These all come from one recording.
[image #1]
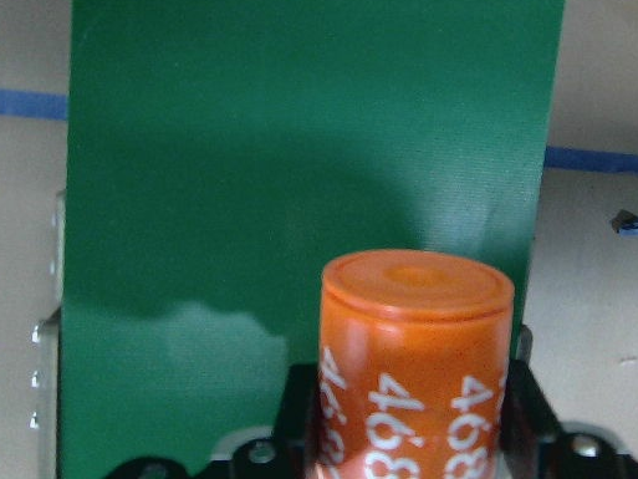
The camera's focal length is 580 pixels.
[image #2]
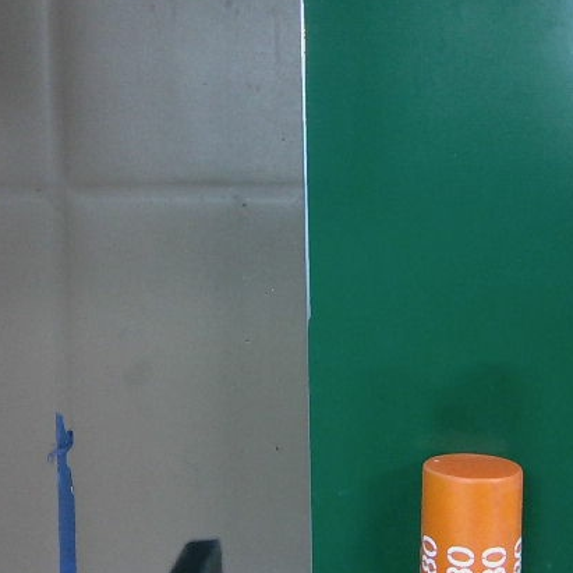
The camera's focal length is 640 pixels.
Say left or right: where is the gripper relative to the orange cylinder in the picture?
left

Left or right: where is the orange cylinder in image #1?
right

